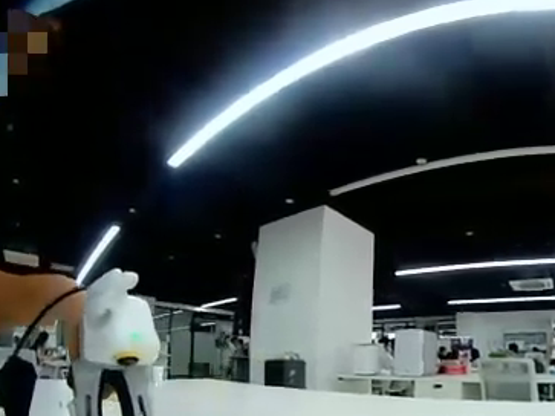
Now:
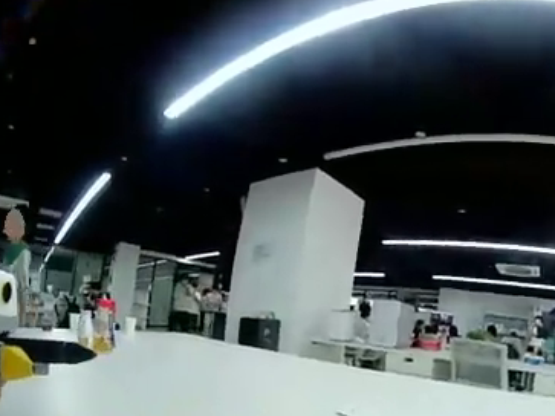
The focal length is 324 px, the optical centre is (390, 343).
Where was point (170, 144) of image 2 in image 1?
[178, 191]
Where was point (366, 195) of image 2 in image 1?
[374, 228]
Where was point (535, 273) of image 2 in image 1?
[549, 285]
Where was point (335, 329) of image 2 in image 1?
[360, 364]
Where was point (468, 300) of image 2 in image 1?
[486, 321]
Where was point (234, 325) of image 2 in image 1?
[259, 368]
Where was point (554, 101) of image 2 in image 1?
[544, 111]
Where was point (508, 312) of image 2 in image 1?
[527, 328]
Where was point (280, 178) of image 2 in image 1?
[289, 218]
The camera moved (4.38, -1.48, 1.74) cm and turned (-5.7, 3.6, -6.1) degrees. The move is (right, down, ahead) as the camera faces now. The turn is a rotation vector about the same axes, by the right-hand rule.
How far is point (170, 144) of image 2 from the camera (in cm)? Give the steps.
In image 1: (178, 191)
Lens distortion: too large to triangulate
Estimated depth ~ 245.1 cm
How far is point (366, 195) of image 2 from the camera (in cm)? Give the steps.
In image 1: (374, 228)
Lens distortion: too large to triangulate
Estimated depth ~ 399.6 cm
